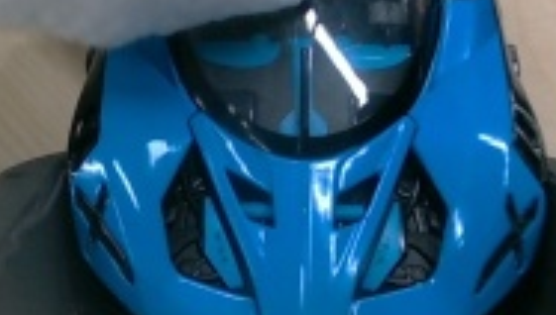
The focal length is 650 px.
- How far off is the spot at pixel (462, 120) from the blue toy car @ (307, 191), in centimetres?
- 2.2 cm
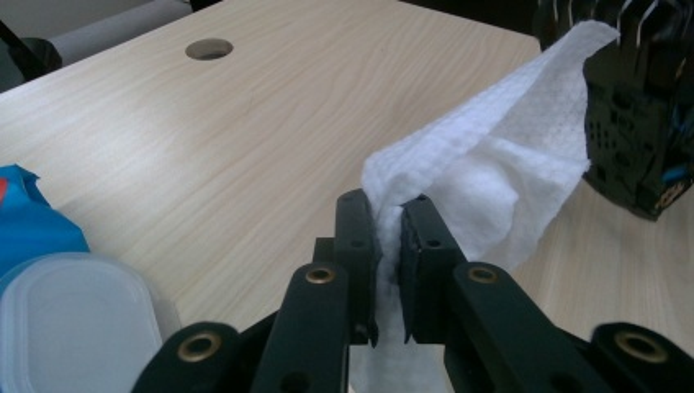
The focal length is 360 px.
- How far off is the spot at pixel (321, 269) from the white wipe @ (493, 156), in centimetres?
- 8.0 cm
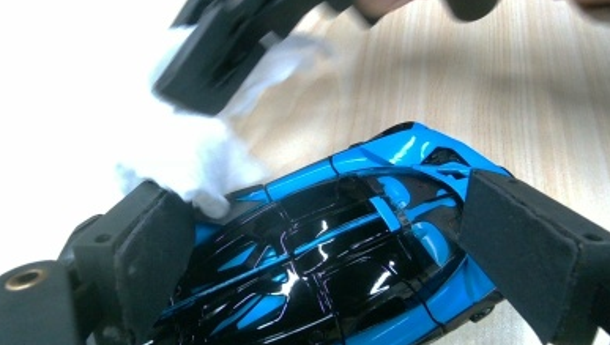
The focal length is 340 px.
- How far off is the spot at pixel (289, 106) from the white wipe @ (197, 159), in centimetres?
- 8.6 cm
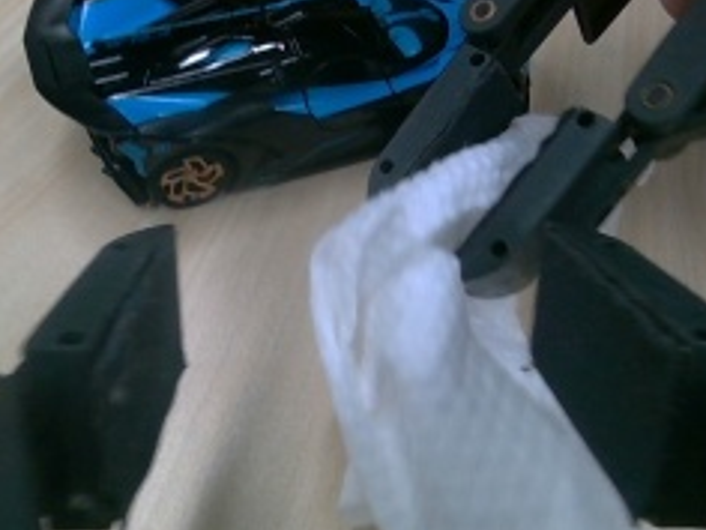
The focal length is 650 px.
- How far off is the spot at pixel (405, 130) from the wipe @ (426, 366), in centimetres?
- 6.0 cm
